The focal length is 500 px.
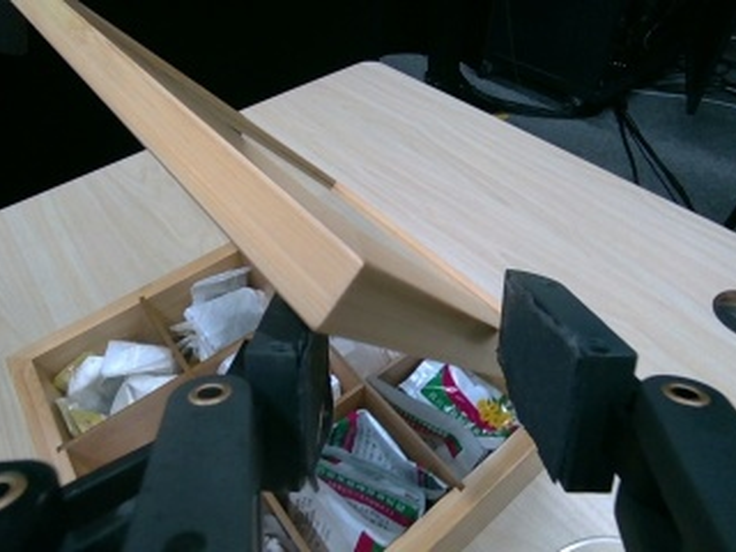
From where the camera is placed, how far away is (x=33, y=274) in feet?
1.447

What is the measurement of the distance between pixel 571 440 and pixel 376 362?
8.97 inches

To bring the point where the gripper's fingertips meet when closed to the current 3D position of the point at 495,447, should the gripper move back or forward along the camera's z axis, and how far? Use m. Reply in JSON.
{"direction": "forward", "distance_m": 0.125}

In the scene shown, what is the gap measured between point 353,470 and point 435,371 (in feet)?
0.246

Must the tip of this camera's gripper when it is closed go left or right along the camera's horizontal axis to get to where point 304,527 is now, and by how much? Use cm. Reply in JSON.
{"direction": "left", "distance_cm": 3.9}

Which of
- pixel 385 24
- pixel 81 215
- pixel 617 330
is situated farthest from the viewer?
pixel 385 24

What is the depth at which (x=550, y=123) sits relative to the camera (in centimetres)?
175.4

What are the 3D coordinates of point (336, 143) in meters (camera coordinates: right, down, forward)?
(-0.035, -0.148, 0.559)

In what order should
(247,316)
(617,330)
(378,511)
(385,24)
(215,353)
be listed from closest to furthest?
1. (378,511)
2. (215,353)
3. (247,316)
4. (617,330)
5. (385,24)

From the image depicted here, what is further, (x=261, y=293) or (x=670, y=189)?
(x=670, y=189)

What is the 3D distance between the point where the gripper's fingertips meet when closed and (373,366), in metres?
0.187

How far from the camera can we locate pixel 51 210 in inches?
19.78

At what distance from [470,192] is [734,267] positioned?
9.11 inches

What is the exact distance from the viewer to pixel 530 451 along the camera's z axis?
0.769ft

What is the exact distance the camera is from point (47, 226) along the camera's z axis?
484 mm

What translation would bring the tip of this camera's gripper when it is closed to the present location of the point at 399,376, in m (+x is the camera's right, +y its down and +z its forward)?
(0.008, 0.049, 0.164)

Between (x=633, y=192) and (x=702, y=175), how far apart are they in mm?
1311

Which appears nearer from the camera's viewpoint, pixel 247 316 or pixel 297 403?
pixel 297 403

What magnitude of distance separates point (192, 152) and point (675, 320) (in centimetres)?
39.1

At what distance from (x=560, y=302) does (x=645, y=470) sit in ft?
0.088

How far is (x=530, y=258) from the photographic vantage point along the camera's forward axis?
42.5 centimetres

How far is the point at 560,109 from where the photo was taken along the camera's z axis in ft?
5.788

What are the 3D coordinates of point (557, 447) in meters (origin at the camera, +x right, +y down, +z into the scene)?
(0.028, 0.026, 0.074)

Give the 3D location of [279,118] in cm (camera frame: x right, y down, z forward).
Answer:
(-10.7, -19.0, 60.3)

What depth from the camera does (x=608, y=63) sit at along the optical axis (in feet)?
5.333

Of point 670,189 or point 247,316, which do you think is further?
point 670,189

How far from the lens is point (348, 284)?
6.6cm
